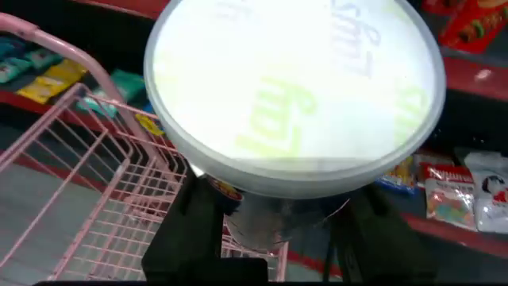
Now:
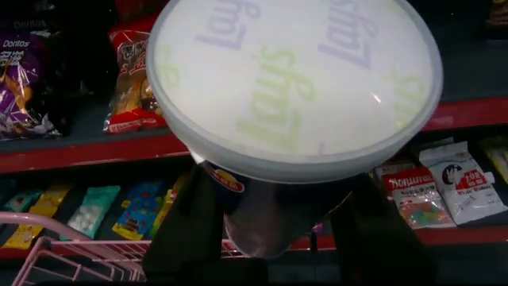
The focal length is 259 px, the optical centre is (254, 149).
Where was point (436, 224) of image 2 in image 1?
[459, 223]
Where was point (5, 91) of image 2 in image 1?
out of view
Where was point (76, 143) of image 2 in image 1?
out of view
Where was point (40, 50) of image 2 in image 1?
out of view
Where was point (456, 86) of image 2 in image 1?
out of view
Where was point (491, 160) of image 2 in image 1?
out of view
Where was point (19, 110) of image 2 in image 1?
out of view
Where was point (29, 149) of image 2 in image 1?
out of view
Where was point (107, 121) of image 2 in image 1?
out of view
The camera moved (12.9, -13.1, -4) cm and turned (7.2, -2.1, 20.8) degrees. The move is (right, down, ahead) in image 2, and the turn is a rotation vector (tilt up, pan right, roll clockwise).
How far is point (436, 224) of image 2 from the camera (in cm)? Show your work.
In image 1: (459, 223)
Lens distortion: small
With the camera's turn undone = (459, 223) rotated by (-7.2, 2.1, -20.8) degrees = (500, 176)
Parallax in x = 500 - 436 = 64 px
Pixels from centre = 500 - 254 = 246 px
Depth = (focal length * move right - pixels from centre * move ahead) / parallax = (259 * 12.9 - 246 * (-4)) / 64 = (3341.1 - (-984)) / 64 = 4325.1 / 64 = 67.6 cm
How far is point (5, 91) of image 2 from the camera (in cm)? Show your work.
In image 1: out of view, so can't triangulate
Depth by eye ~ 54.9 cm
